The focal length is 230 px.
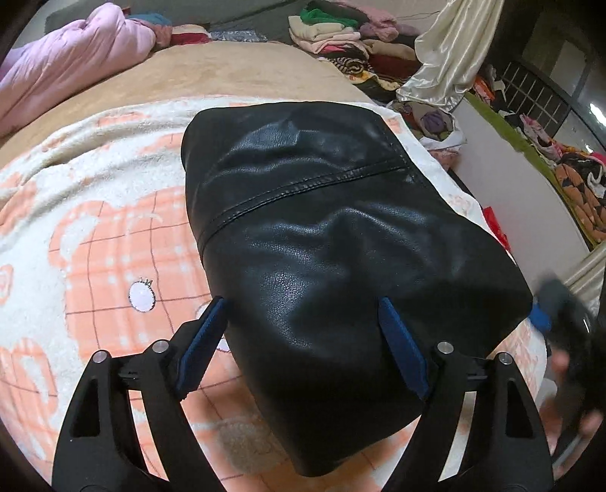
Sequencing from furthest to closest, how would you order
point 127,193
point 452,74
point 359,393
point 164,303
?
point 452,74
point 127,193
point 164,303
point 359,393

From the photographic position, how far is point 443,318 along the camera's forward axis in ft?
0.34

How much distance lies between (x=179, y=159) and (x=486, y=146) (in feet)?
5.86

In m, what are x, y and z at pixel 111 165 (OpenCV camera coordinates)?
(-0.258, -0.103, 0.222)

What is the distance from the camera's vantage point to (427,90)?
123.2cm

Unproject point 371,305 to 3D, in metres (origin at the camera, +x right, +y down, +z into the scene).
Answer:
(0.033, 0.030, 0.105)

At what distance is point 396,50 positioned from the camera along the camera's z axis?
1.10 m

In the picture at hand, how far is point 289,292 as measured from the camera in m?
0.10

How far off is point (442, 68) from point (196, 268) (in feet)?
5.98

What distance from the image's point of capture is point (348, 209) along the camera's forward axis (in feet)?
0.41

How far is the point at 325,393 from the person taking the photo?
8.7cm

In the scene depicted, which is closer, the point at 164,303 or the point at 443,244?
the point at 443,244

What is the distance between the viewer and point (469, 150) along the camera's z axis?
4.215 feet

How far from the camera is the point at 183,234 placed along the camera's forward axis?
0.21 m

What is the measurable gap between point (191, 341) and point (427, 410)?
8.1 centimetres

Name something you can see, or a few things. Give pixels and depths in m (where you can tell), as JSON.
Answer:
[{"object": "tan sheet", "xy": [227, 72], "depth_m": 0.554}, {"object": "red bag", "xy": [496, 226], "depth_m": 1.059}, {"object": "pink puffy jacket", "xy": [68, 64]}, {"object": "pale curtain", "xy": [447, 56]}, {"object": "black leather garment", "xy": [322, 242], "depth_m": 0.116}]

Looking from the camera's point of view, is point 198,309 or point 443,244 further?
point 198,309

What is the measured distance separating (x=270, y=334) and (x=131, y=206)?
0.23 metres
